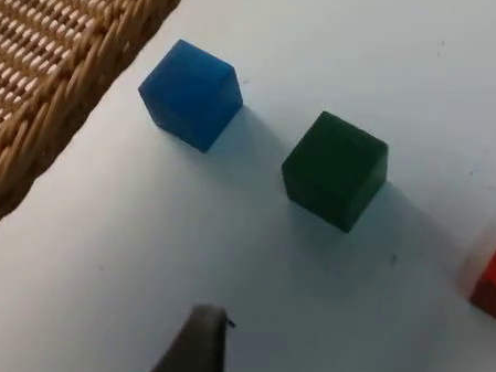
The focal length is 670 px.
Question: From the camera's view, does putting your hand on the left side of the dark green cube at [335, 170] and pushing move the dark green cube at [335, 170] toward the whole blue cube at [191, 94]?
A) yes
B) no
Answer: B) no

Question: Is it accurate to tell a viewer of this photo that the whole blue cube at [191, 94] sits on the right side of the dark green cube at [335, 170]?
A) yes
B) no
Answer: B) no

